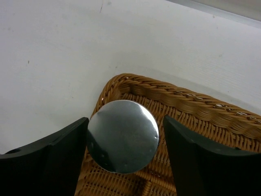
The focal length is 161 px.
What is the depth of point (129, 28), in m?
0.320
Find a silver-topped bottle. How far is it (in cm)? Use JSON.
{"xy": [122, 137], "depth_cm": 12.3}
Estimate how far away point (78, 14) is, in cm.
33.4
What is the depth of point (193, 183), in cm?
7.9
